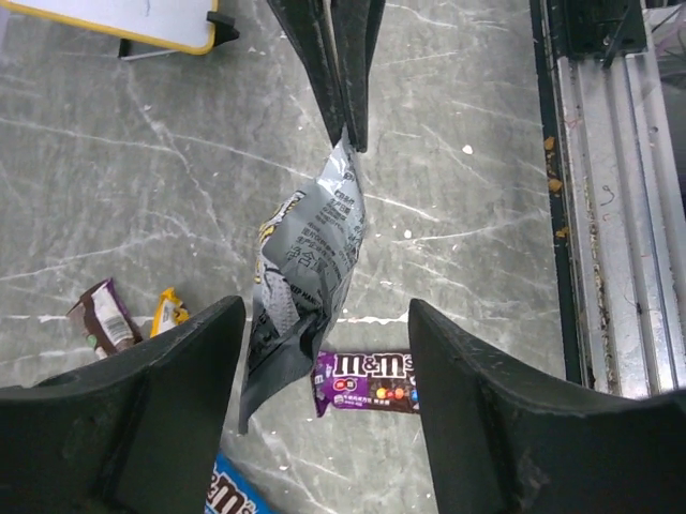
Does the gap between the lens and pixel <72, 224> exceed 400 millimetres? (yes/no)

yes

Would you say pixel <347, 437> or pixel <420, 39> is farther from the camera?

pixel <420, 39>

How far would I have to move to get from pixel <492, 485> to pixel <72, 224> in a straight line in millimeters?

551 millimetres

How far is pixel <145, 299> to pixel <113, 479> in millimeters?

419 millimetres

Is pixel <526, 144> or is pixel <113, 479> the farther one from the camera?

pixel <526, 144>

Find the distance between pixel <526, 144> and pixel <347, 437>. Measure in millimeters.

329 millimetres

